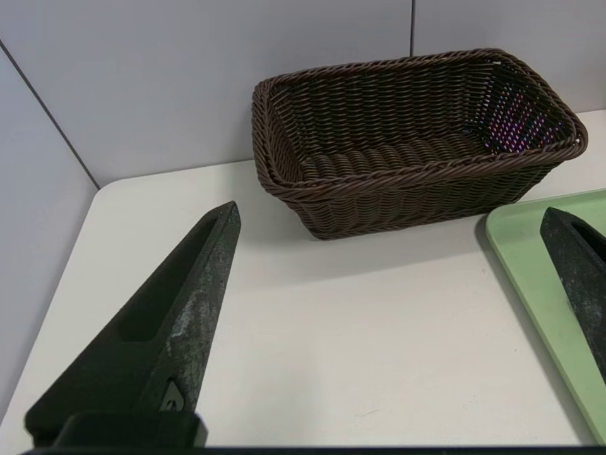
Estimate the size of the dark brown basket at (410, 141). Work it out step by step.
Real span ≈ 29.8 cm
Edges: (255, 163), (575, 116)
Span in the image = sqrt((575 - 255)^2 + (163 - 116)^2) = 323 px
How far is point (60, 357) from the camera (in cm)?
34.5
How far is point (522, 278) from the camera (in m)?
0.373
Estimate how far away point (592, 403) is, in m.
0.293
